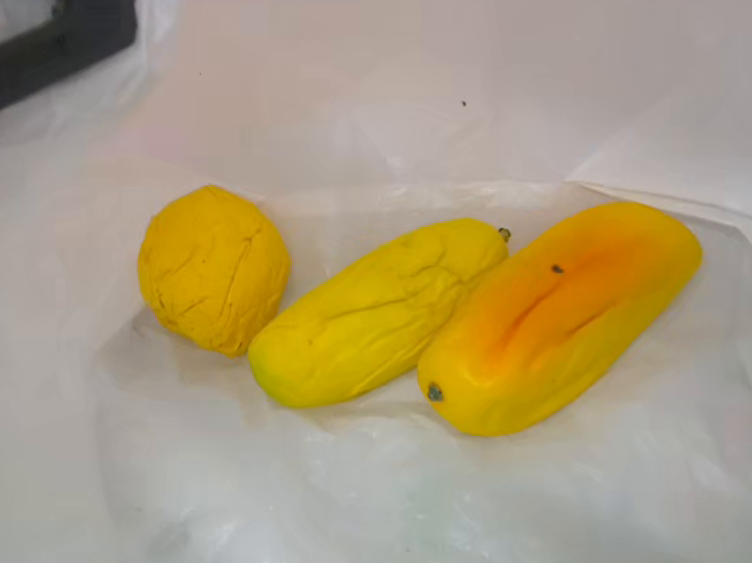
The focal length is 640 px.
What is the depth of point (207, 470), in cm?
27.0
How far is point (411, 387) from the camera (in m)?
0.27
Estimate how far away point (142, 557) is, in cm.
25.5
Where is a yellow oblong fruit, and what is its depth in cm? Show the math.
Location: (542, 328)
Endpoints: (449, 422), (659, 212)
Size in pixels = sqrt((659 - 449)^2 + (422 - 212)^2) = 297 px
Actual size: about 11.5 cm
Distance = focal length * actual size / size in pixels = 640 * 11.5 / 297 = 24.8 cm
